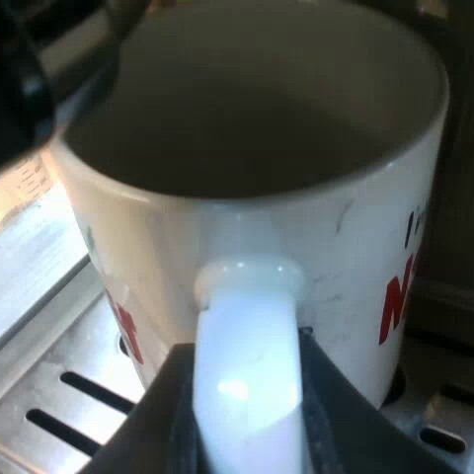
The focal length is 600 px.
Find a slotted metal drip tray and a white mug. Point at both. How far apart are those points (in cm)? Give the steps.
Slotted metal drip tray: at (58, 390), depth ≈ 19.3 cm
White mug: at (265, 137), depth ≈ 17.4 cm
Difference in the image plane ≈ 10.1 cm
Depth difference = 19.3 - 17.4 = 1.9 cm
Total distance = √(difference in the image plane² + depth difference²) = √(10.1² + 1.9²) = 10.3 cm
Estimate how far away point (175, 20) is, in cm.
15.1
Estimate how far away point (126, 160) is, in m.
0.16
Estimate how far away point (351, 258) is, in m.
0.11
